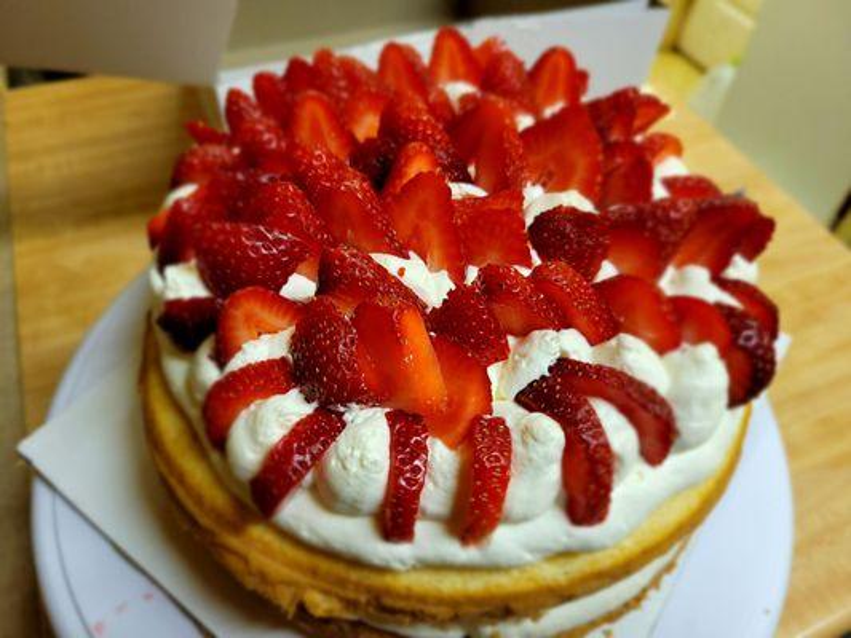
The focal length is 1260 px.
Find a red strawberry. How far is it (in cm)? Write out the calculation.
Position in the image: (577, 448)
Endpoints: (550, 375), (602, 519)
Apparent size = sqrt((602 - 550)^2 + (519 - 375)^2) = 153 px
Physical size ≈ 4.2 cm
Depth = focal length * physical size / apparent size = 1260 * 4.2 / 153 = 34.6 cm
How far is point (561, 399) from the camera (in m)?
0.352
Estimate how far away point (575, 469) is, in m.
0.346
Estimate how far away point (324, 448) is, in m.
0.341
